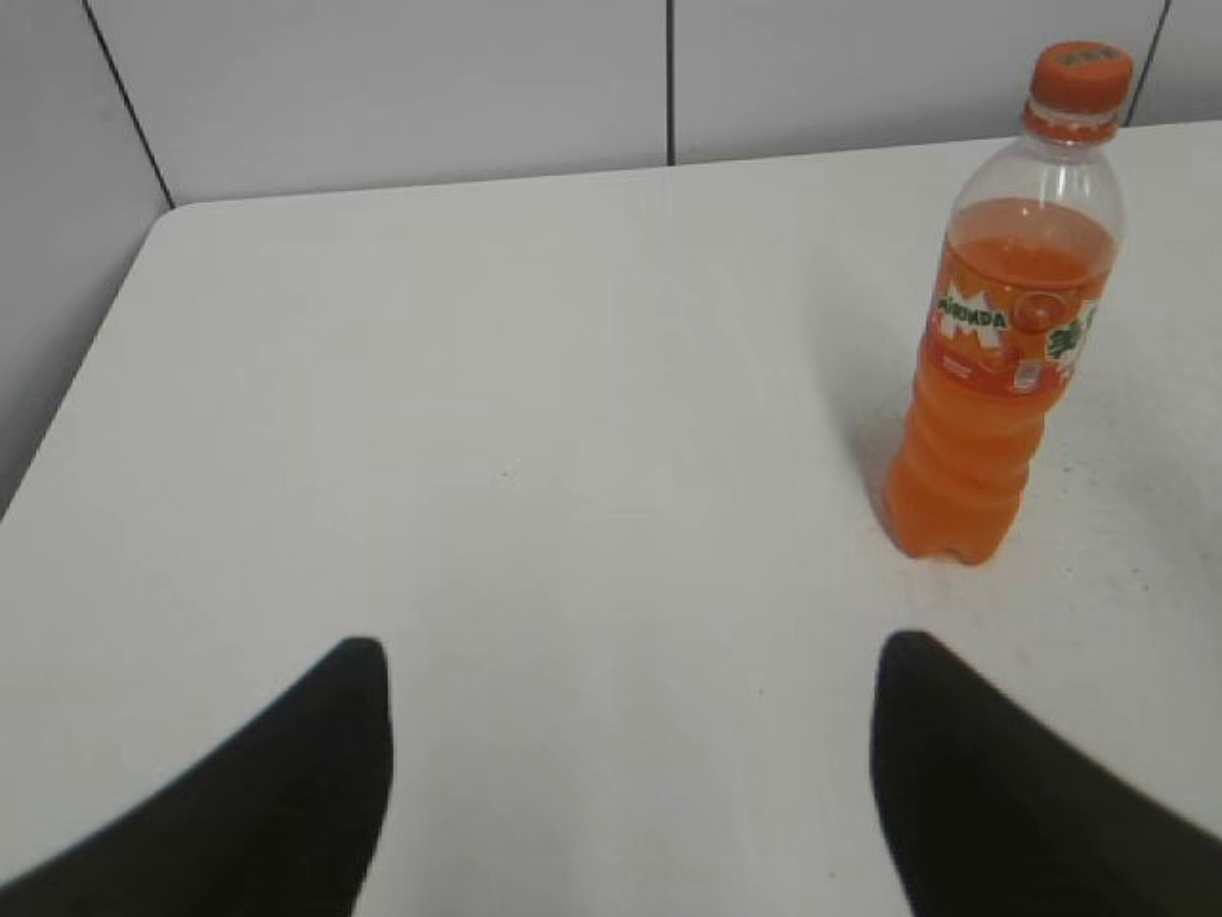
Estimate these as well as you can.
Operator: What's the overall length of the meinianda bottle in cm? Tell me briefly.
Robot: Roughly 22.8 cm at its longest.
